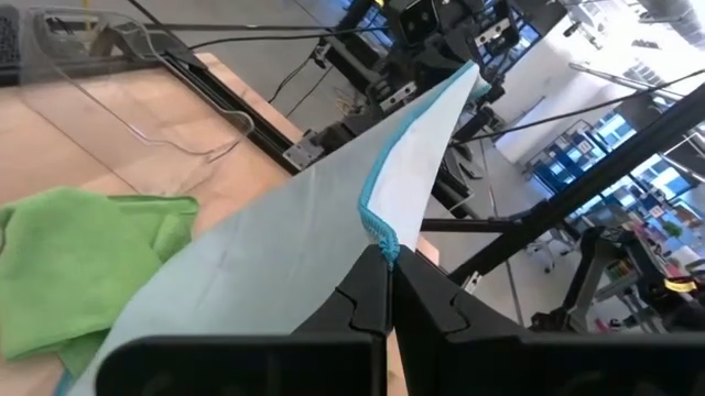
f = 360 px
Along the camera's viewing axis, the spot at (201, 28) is 117.5 in out.
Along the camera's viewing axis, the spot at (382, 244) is 4.1 in out.
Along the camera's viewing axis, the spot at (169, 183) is 19.7 in out.
